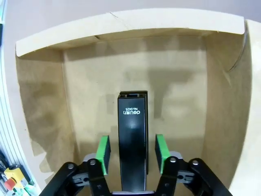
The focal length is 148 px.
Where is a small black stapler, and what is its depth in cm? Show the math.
Position in the image: (132, 134)
Edge pixels: (118, 141), (148, 141)
Span in the image = 148 - 118 = 30 px
Real span ≈ 2.6 cm
Depth = focal length · real span / span in the image = 148 · 2.6 / 30 = 12.8 cm
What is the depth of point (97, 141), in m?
0.19
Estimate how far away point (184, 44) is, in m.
0.16
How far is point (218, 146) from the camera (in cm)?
13.7
